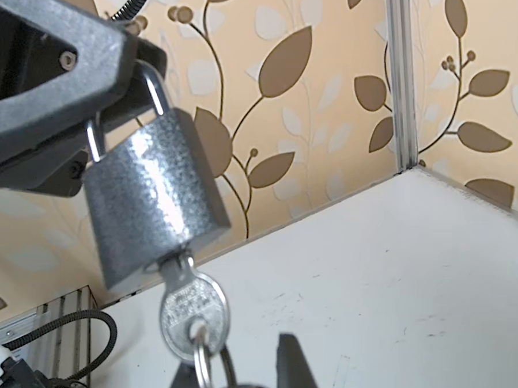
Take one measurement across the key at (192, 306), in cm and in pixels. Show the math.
Actual size ≈ 1.4 cm
Edges: (159, 318), (225, 296)
Size in the image = √((225 − 159)² + (318 − 296)²) = 70 px
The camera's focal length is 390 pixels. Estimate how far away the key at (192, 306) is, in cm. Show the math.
Distance from the camera = focal length × actual size / size in the image = 390 × 1.4 / 70 = 7.8 cm
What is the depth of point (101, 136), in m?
0.10
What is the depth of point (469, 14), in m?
0.66
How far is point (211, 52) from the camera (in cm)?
69.5
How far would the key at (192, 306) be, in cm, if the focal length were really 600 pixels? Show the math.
Distance from the camera = focal length × actual size / size in the image = 600 × 1.4 / 70 = 12.0 cm
